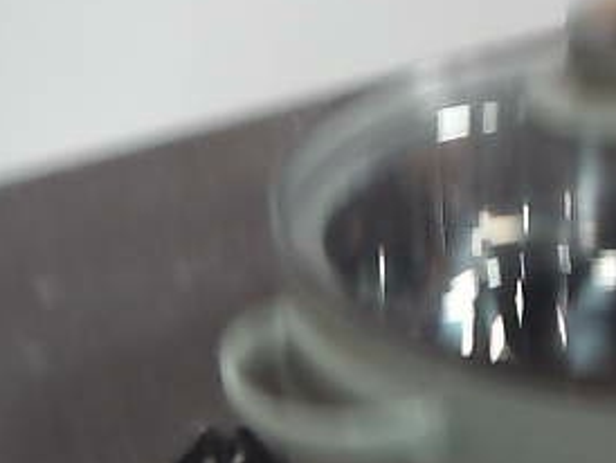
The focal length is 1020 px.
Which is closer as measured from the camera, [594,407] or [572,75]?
[594,407]

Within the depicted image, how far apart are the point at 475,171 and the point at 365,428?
0.184 meters

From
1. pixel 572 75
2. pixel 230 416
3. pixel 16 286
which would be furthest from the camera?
pixel 16 286

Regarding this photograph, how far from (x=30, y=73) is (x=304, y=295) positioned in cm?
49.9

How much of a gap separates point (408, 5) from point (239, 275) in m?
0.349

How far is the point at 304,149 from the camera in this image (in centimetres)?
37.6

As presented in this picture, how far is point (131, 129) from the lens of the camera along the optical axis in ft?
2.573

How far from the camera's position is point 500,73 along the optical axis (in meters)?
0.425

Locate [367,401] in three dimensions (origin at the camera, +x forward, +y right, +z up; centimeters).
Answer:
(27.5, 1.6, -4.6)

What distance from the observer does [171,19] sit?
76.0 centimetres

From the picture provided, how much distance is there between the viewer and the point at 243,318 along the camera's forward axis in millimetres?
538

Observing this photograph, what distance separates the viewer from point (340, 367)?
0.934 ft

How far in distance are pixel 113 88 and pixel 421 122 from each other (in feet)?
1.342

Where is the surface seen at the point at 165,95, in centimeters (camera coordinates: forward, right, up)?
(78.4, -11.0, 10.5)

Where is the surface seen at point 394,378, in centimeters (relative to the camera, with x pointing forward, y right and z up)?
(26.9, 2.3, -3.9)

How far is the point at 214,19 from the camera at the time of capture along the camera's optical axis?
774 mm

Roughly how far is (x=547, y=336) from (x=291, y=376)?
16.0 cm

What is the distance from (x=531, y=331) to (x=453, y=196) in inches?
2.69

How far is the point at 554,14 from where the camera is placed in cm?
89.7

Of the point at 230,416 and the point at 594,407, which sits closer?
the point at 594,407

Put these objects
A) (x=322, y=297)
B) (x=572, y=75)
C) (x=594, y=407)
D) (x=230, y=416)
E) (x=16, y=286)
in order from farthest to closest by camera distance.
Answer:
(x=16, y=286) → (x=230, y=416) → (x=572, y=75) → (x=322, y=297) → (x=594, y=407)

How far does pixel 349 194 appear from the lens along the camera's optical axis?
1.240 ft
